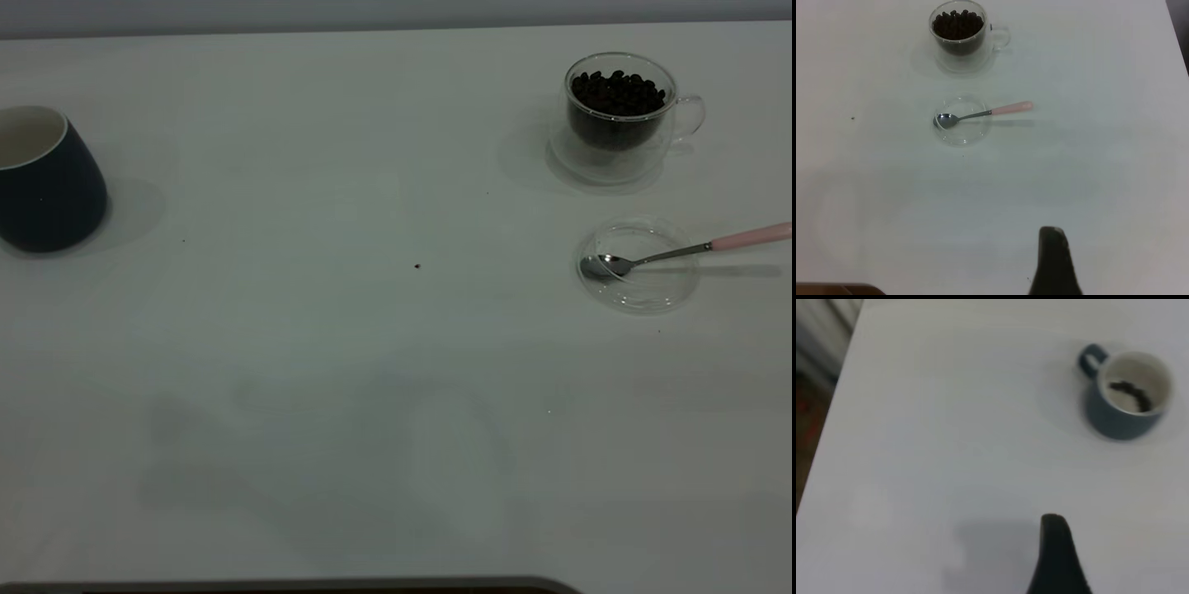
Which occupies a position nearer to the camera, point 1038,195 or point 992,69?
point 1038,195

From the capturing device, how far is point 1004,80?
58.4 centimetres

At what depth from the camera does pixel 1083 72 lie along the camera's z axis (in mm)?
581

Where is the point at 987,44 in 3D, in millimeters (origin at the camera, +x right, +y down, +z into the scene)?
(-2, -174, 613)

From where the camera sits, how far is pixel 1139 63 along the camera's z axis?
58.3 cm

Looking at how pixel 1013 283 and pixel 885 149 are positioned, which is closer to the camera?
pixel 1013 283

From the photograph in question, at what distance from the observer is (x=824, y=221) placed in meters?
0.49

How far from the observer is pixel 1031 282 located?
43.9 centimetres

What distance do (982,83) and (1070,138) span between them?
6.45 inches

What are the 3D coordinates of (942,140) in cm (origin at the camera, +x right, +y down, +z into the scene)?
(-6.6, -1.4, 53.7)

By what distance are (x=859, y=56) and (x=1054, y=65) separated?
32.1cm

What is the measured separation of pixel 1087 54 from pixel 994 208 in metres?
0.29

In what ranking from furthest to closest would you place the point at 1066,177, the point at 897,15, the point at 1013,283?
the point at 897,15
the point at 1066,177
the point at 1013,283

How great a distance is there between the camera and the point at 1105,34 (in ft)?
2.02

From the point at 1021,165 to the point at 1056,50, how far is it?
215 millimetres

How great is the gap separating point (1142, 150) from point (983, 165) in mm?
215

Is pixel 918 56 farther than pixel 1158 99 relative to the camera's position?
Yes

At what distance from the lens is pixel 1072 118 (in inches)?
21.33

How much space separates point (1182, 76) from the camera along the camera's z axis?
1.854ft

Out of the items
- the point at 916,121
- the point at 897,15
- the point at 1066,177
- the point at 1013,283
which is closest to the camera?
the point at 1013,283

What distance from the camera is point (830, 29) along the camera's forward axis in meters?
0.66

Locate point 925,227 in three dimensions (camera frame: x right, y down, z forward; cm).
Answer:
(-8.2, 9.7, 47.8)

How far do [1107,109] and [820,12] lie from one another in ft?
1.75
